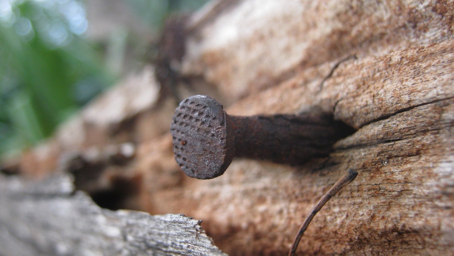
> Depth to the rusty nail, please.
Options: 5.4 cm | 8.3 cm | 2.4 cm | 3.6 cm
3.6 cm
